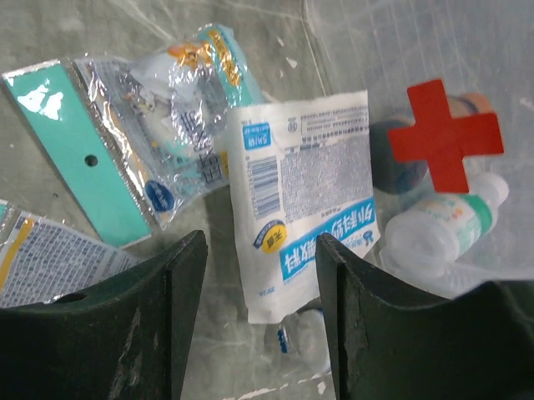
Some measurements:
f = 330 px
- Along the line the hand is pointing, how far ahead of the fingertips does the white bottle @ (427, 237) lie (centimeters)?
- 2.9 cm.
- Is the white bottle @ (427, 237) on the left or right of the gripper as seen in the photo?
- Right.
